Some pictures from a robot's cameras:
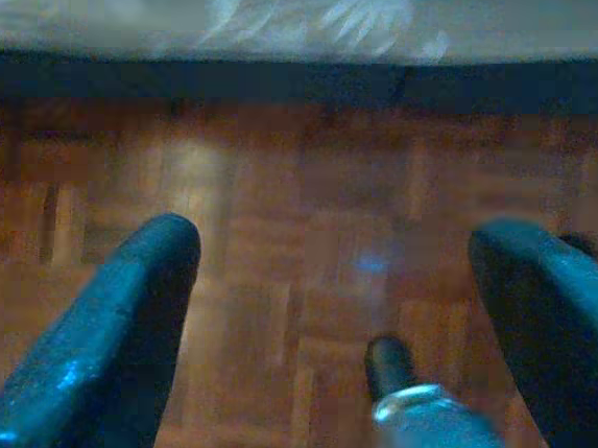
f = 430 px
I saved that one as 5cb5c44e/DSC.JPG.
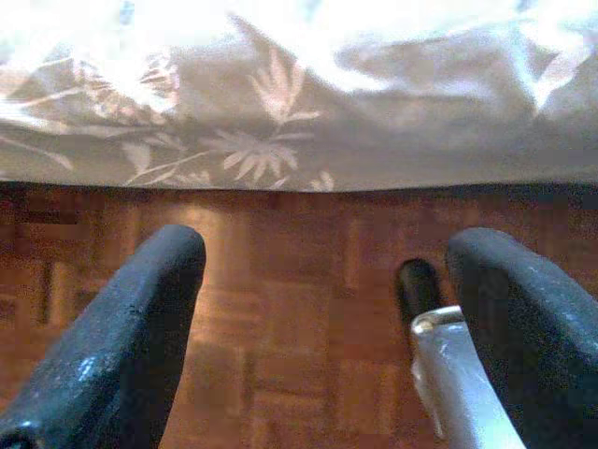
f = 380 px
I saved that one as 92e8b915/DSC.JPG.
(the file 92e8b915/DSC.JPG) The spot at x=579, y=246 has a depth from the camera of sixty-two centimetres.
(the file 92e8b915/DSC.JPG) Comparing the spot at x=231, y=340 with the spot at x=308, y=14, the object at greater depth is the spot at x=231, y=340.
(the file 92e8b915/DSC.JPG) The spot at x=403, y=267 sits sixty-six centimetres from the camera.
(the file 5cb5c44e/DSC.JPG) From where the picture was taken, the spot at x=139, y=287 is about seven centimetres away.
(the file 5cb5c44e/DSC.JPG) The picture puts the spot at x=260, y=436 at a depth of sixty-five centimetres.
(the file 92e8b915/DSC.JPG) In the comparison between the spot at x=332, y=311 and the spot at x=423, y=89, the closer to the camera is the spot at x=423, y=89.
